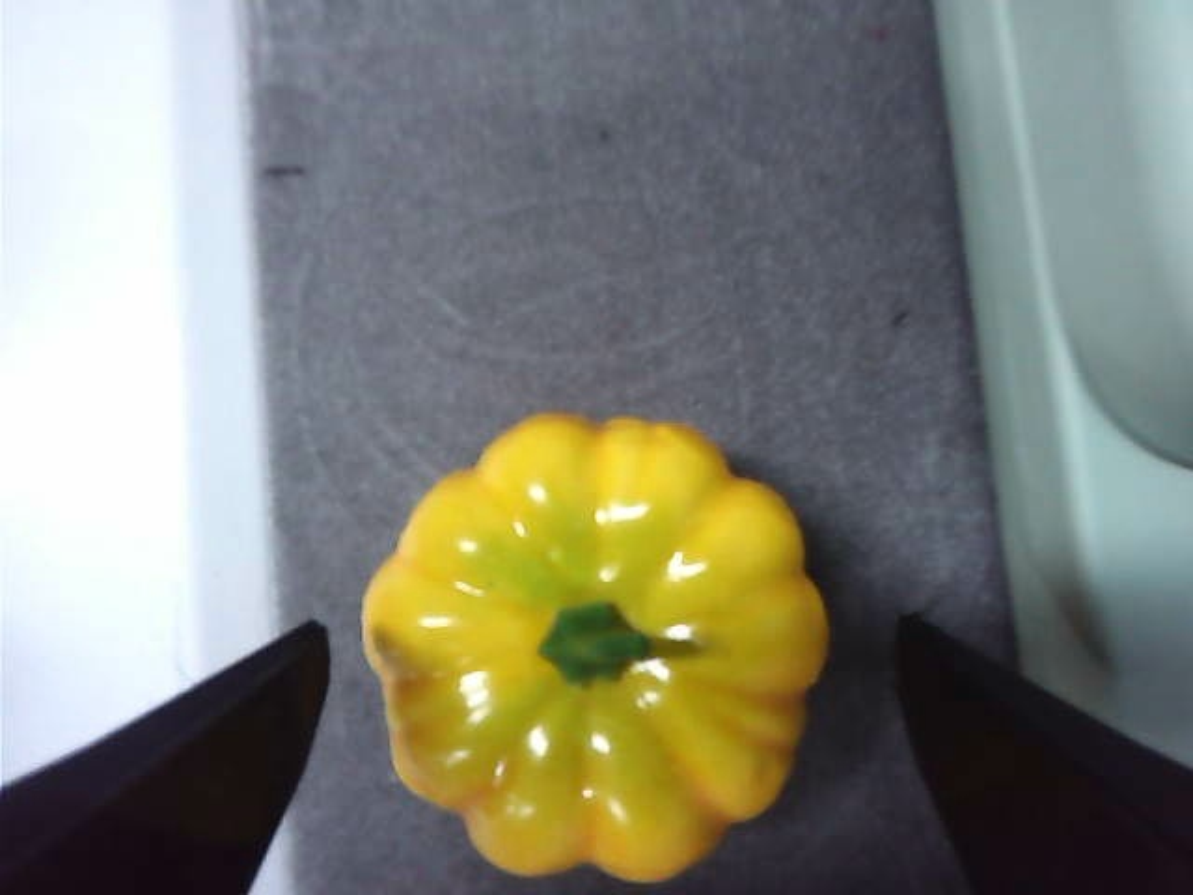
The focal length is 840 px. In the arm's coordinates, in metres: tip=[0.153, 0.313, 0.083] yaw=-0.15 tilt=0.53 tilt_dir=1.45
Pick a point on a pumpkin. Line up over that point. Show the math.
Pumpkin: pixel (597, 644)
Going straight down, the gripper lands at: (617, 644)
Offset right in the picture ~ -0.003 m
Offset up in the picture ~ 0.000 m
Picture right, in the arm's axes = (cos(yaw), sin(yaw)) = (cos(-0.15), sin(-0.15)) = (0.989, -0.149)
Picture up, in the arm's axes = (-sin(yaw), cos(yaw)) = (0.149, 0.989)
Move = offset right * picture right + offset up * picture up = -0.003 * (0.989, -0.149) + 0.000 * (0.149, 0.989) = (-0.003, 0.000) m
New position = tip + move = (0.153, 0.313) + (-0.003, 0.000) = (0.150, 0.313) m
Length of the move = sqrt((-0.003)**2 + 0.000**2) = 0.003 m
Lined up to begin with (within 0.02 m)? 0.003 < 0.02, so yes
